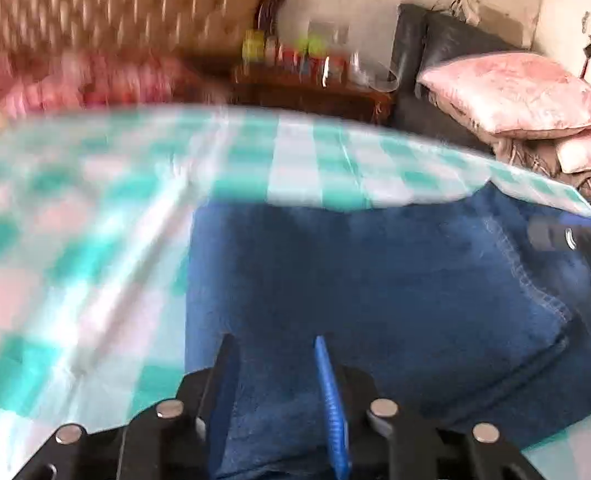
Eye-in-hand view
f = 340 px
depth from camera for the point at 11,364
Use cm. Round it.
The depth of the point at 11,364 is 14 centimetres.
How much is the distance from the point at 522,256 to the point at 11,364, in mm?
The distance from the point at 522,256 to the point at 11,364 is 417 millimetres.
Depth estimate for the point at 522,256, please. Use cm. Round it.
Along the camera's viewing axis, the point at 522,256 is 28 centimetres out.
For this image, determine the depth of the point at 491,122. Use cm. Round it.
Looking through the camera, the point at 491,122 is about 74 centimetres away.
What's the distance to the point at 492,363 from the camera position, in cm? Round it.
The estimated depth of the point at 492,363 from the camera is 18 centimetres.
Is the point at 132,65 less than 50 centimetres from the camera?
No
